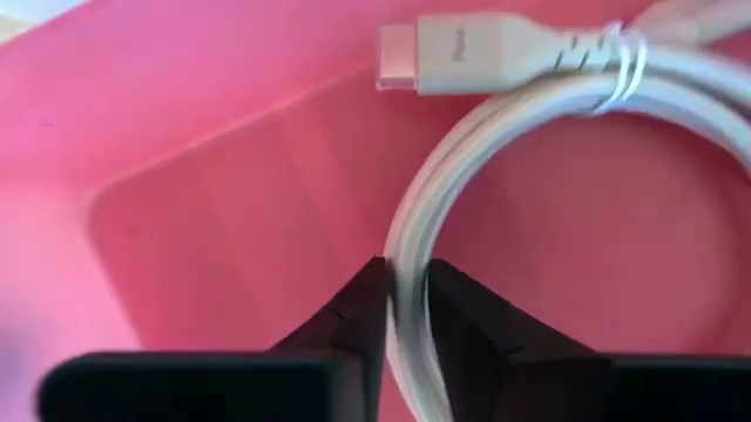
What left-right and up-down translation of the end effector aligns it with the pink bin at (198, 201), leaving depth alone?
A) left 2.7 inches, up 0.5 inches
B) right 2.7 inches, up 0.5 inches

A

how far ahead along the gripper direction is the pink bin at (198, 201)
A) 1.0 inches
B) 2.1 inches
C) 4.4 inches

A

